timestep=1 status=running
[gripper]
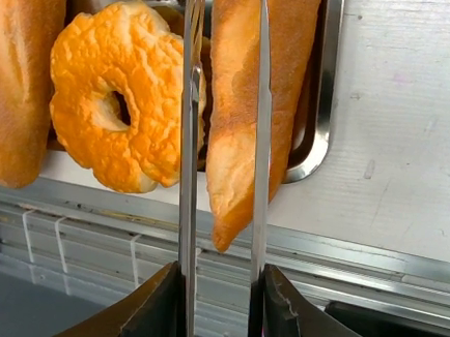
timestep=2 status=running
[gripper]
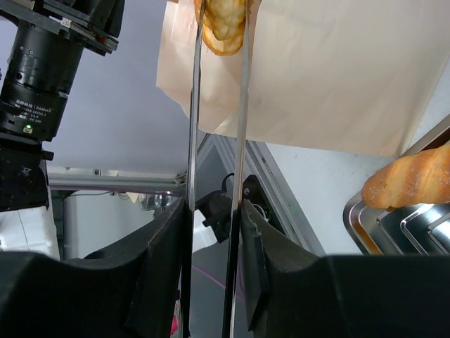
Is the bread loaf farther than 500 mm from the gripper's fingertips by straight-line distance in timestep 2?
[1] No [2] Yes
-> 1
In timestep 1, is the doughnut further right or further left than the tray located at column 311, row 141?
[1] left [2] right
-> 1
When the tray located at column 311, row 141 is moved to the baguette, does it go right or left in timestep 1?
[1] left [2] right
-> 1
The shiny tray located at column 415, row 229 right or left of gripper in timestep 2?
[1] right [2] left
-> 1
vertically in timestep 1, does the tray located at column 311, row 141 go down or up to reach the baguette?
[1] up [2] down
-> 1
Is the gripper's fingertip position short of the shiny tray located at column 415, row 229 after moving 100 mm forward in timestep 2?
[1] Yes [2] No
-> 2
